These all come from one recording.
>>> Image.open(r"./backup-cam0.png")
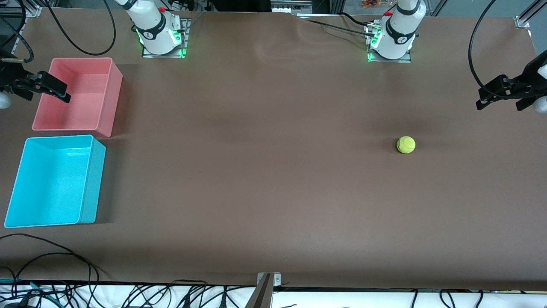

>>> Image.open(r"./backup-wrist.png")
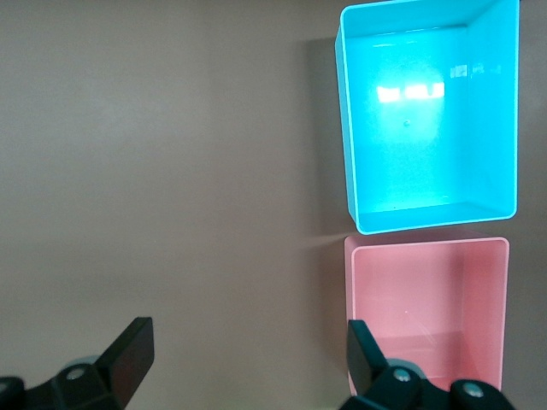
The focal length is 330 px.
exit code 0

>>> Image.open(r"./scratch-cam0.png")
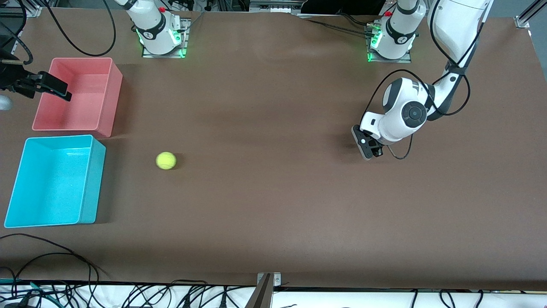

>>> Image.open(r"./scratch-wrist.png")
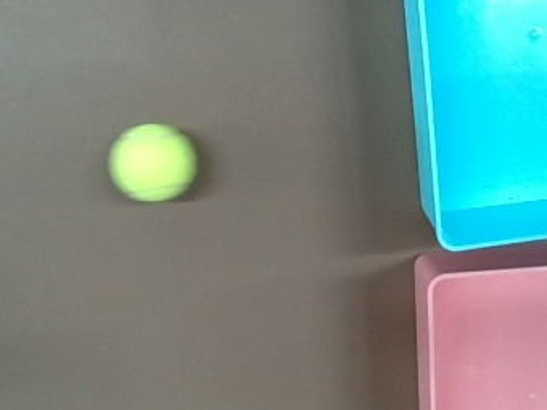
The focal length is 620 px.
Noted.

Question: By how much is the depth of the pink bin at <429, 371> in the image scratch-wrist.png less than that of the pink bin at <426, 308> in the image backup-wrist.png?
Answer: 10.5 cm

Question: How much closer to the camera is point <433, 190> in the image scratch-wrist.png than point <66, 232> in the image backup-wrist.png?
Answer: 11.0 cm

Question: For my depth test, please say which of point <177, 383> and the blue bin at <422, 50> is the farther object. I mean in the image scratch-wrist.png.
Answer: Point <177, 383>

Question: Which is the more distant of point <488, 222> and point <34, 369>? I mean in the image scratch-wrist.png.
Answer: Point <34, 369>

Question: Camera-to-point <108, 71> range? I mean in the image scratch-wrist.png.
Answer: Roughly 56.4 cm

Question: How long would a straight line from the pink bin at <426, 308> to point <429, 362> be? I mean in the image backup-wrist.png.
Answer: Roughly 11.4 cm

